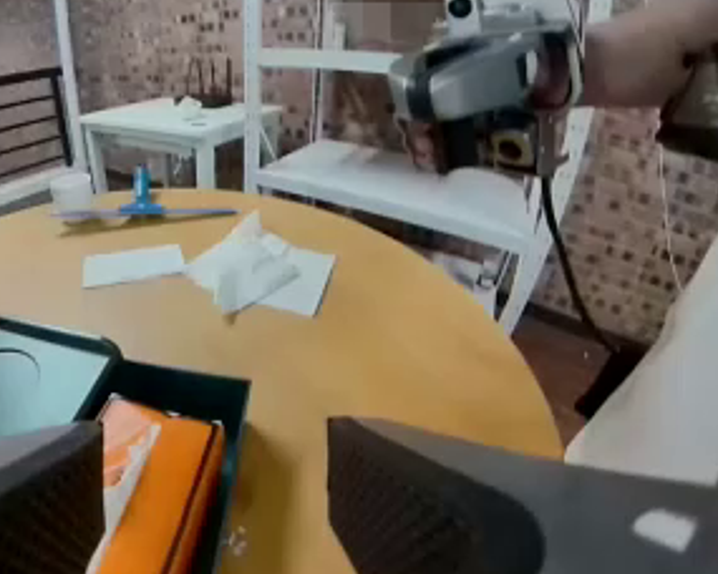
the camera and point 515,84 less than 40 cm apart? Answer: yes
